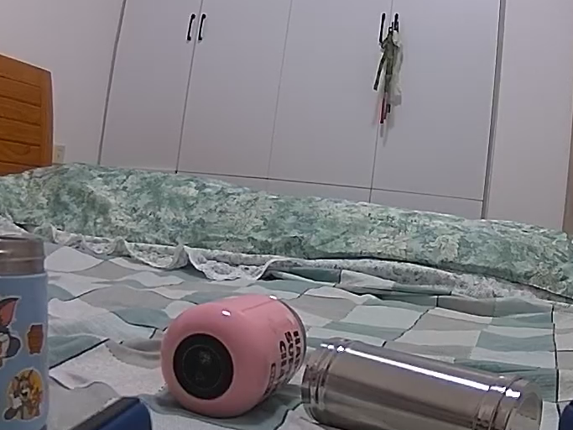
one word, left or right: which side of the steel cup at (424, 406) is the pink cup at (232, 354) on in the picture? left
Considering the gripper fingers open to 0.1 m, is the pink cup at (232, 354) too wide to fit between them? (yes/no) No.
